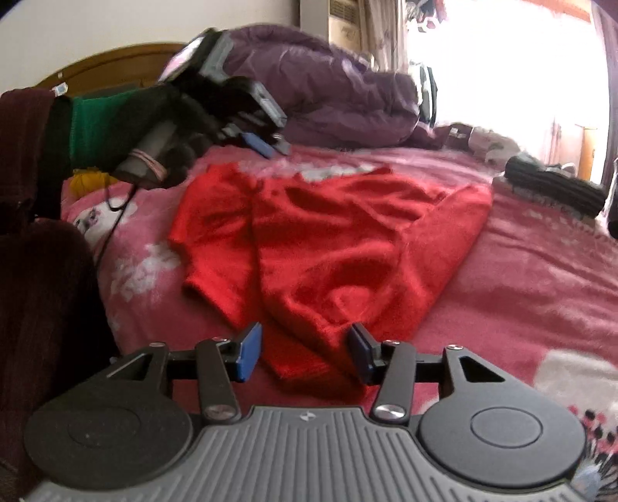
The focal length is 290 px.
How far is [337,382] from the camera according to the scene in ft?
0.455

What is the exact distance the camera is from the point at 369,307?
182mm

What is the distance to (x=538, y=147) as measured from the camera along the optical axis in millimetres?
2288

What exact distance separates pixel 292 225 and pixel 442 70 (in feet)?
11.434

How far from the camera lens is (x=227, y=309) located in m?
0.187

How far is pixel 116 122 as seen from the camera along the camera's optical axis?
18.2 centimetres

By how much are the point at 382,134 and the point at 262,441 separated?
0.833m

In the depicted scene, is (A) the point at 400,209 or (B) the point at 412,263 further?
(A) the point at 400,209

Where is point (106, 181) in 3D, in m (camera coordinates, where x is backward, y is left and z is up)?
(-0.485, 0.424, 0.169)

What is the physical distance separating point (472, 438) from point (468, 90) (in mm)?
3662

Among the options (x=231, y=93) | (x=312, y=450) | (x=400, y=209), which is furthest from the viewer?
(x=400, y=209)

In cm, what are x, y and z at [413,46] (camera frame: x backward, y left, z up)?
(-231.9, -117.1, 233.0)

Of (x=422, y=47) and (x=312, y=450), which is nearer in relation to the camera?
(x=312, y=450)

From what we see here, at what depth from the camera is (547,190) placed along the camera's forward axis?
33.8 centimetres

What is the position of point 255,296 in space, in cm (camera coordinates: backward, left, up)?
(-20.4, 3.6, -2.5)

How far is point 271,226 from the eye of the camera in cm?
28.3

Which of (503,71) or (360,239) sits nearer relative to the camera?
(360,239)

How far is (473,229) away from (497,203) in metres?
0.155

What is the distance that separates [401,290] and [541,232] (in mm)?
259

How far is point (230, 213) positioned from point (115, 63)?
139.4 centimetres

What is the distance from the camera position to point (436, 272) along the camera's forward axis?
20.5cm

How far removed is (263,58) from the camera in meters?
0.748

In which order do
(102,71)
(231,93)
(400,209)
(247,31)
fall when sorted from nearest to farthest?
(231,93), (400,209), (247,31), (102,71)
